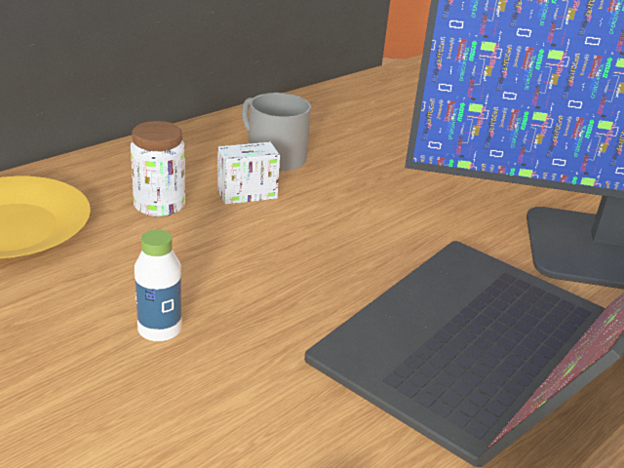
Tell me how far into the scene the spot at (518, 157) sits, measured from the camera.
38.4 inches.
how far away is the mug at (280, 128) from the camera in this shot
43.9 inches.
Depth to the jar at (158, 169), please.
38.4 inches.
